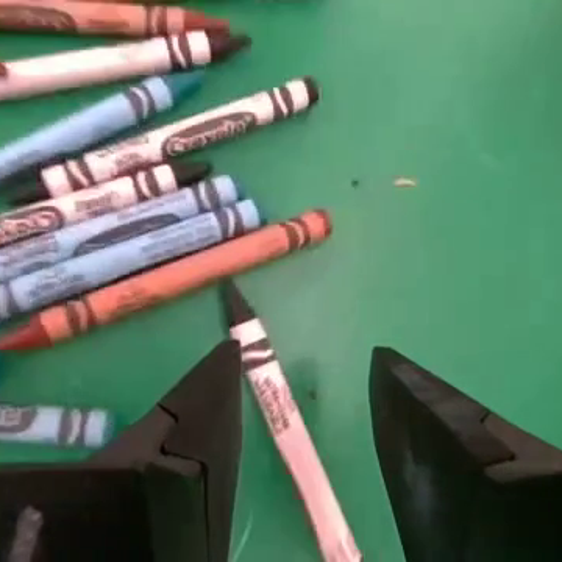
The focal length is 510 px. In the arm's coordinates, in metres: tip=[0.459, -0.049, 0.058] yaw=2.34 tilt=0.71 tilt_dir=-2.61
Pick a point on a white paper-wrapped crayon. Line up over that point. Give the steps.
White paper-wrapped crayon: at (286, 422)
Going straight down, the gripper lands at: (278, 383)
Error right in the picture ≈ 0.003 m
Error up in the picture ≈ -0.010 m
Picture right, in the arm's axes = (cos(yaw), sin(yaw)) = (cos(2.34), sin(2.34)) = (-0.696, 0.718)
Picture up, in the arm's axes = (-sin(yaw), cos(yaw)) = (-0.718, -0.696)
Move = error right × picture right + error up × picture up = 0.003 × (-0.696, 0.718) + (-0.010) × (-0.718, -0.696) = (0.005, 0.009) m
Goal = tip + move = (0.459, -0.049) + (0.005, 0.009) = (0.464, -0.040) m
Distance to move = √(0.005² + 0.009²) = 0.010 m
Already lined up (within 0.02 m)? 0.010 < 0.02, so yes
